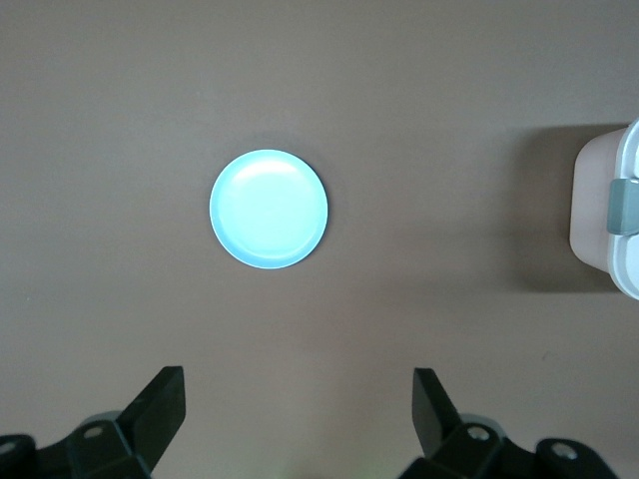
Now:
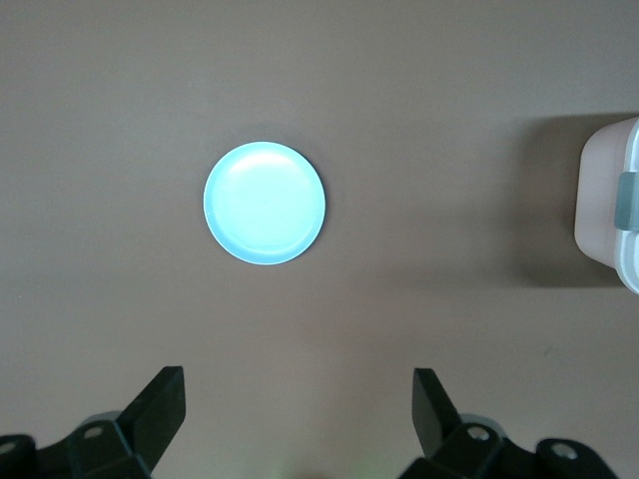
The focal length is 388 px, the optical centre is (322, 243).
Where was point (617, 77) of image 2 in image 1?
[608, 90]
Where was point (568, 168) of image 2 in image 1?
[563, 176]
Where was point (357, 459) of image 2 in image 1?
[358, 463]
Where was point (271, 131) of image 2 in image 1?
[275, 139]
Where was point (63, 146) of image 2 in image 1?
[74, 152]
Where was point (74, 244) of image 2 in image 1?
[82, 248]
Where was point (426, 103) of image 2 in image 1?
[426, 113]
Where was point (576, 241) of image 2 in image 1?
[571, 247]
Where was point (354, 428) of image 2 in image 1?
[355, 432]
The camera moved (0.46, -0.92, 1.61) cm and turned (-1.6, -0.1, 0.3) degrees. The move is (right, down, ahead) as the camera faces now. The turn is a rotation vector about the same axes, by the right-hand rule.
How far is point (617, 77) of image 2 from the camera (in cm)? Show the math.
In image 1: (608, 90)
Lens distortion: small
Corrected for the turn = (608, 90) rotated by (1.6, 0.1, -0.3) degrees = (612, 76)
Shift in x = 612 − 617 = -5 px, too small to triangulate
Estimated depth ≈ 53.8 cm
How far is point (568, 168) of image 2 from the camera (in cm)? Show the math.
In image 1: (563, 176)
Lens distortion: small
Corrected for the turn = (563, 176) rotated by (1.6, 0.1, -0.3) degrees = (565, 163)
Shift in y = 163 − 168 = -5 px, too small to triangulate
Estimated depth ≈ 56.5 cm
